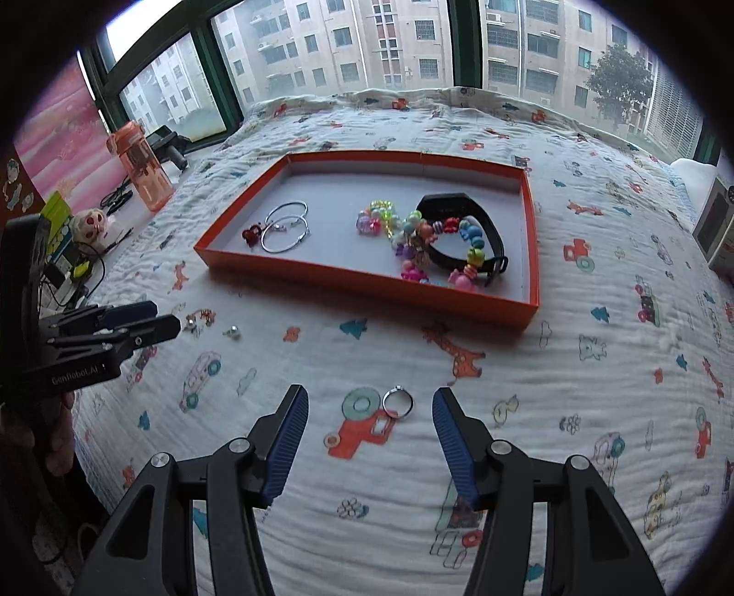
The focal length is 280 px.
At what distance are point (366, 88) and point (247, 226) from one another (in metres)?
0.46

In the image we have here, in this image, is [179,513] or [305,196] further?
[305,196]

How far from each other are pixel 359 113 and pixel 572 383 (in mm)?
554

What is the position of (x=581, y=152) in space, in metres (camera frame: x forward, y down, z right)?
(0.305, -0.273, 0.352)

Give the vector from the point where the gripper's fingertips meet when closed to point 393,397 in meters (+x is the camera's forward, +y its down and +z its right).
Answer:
(0.033, 0.011, 0.014)

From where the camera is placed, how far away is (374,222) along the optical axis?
0.24 m

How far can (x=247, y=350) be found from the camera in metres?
0.20

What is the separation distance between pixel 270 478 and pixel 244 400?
0.12m

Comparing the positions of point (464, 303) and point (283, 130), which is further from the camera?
point (283, 130)

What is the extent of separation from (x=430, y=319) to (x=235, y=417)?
0.15 meters

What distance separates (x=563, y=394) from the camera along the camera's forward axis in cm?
14.2

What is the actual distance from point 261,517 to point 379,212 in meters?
0.25

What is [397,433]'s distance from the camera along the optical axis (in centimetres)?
14.9

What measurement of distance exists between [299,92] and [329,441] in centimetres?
72.6

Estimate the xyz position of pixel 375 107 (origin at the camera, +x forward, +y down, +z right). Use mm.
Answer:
(455, -426, 14)

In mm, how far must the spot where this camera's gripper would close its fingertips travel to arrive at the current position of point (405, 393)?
40

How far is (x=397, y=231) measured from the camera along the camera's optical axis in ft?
0.78

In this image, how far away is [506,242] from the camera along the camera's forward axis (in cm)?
21.8

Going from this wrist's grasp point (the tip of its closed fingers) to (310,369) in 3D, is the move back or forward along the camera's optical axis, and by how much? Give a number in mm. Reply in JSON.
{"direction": "forward", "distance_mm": 51}

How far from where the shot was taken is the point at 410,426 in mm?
151

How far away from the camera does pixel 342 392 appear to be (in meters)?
0.17

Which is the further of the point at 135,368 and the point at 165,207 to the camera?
the point at 165,207

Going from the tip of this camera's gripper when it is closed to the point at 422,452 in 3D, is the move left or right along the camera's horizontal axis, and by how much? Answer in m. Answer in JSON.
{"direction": "right", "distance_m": 0.028}

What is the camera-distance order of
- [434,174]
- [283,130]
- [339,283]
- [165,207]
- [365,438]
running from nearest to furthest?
[365,438] < [339,283] < [434,174] < [165,207] < [283,130]

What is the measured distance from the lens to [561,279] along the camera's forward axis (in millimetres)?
190

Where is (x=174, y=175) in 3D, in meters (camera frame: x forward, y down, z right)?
(0.573, -0.396, -0.540)

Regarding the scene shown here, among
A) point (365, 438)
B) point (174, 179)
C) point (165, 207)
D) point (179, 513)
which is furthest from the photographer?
point (174, 179)
